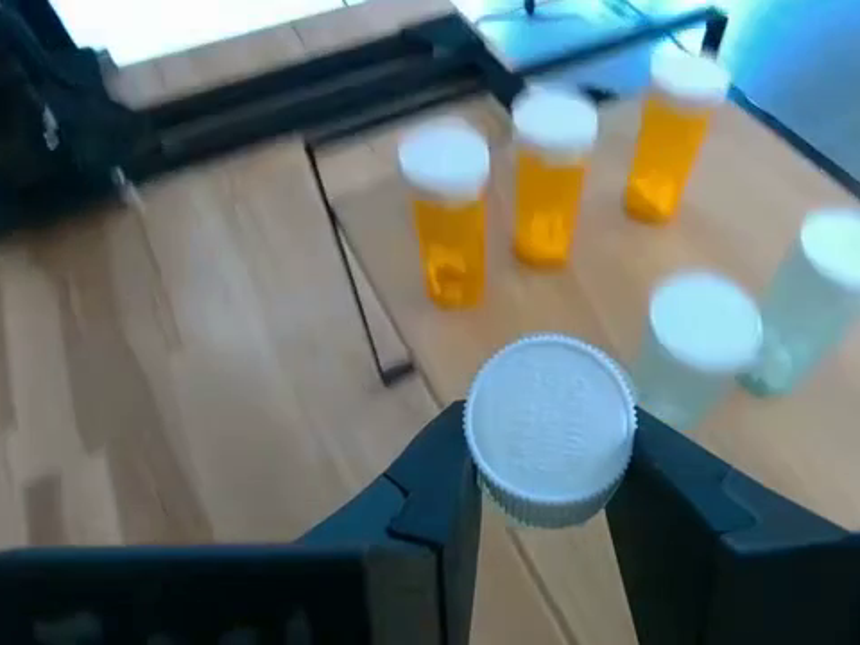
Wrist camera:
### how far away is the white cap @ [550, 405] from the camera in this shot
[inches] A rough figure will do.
About 3 inches from the camera.

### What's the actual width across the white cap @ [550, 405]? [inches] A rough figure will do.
It's about 1 inch across.

